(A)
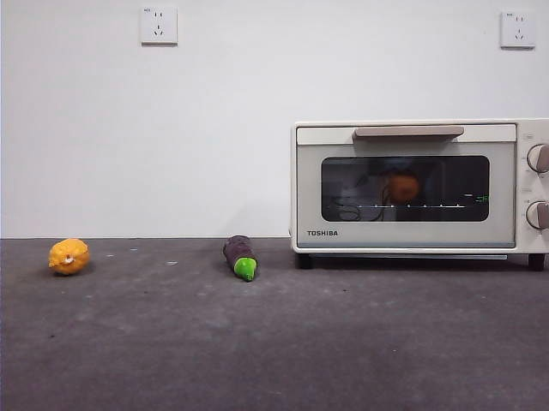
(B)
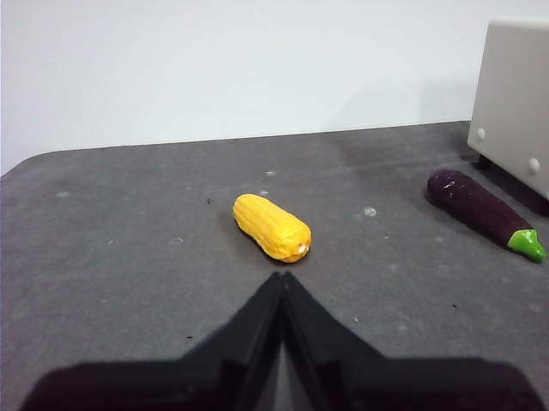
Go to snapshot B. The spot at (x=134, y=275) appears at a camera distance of 378 mm.
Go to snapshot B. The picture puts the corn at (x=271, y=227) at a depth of 382 mm.
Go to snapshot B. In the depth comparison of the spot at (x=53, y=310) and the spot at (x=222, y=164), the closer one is the spot at (x=53, y=310).
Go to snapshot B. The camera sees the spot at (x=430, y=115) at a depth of 789 mm.
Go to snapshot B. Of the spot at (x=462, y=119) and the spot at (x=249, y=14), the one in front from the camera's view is the spot at (x=249, y=14).
